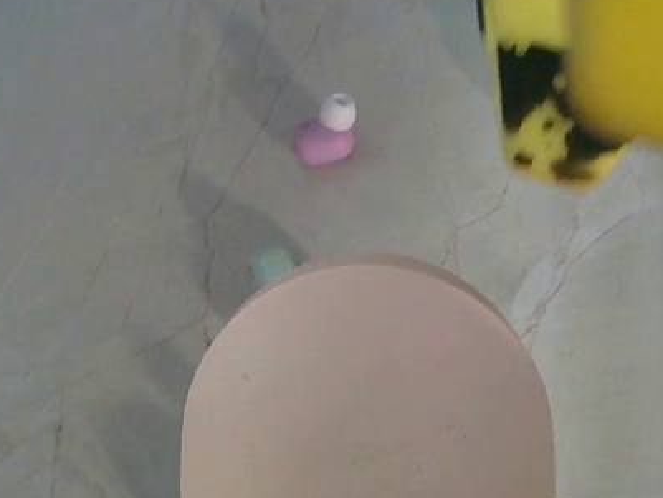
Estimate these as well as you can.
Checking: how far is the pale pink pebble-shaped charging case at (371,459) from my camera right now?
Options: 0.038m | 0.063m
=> 0.063m
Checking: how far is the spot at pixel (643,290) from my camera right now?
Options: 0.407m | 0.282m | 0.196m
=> 0.196m
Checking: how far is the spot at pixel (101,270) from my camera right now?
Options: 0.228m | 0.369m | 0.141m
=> 0.228m
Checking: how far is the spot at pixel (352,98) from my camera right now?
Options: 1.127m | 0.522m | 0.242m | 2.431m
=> 0.242m
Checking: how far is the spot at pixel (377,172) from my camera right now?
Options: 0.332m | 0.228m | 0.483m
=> 0.228m
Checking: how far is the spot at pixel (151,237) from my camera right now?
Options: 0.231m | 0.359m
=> 0.231m
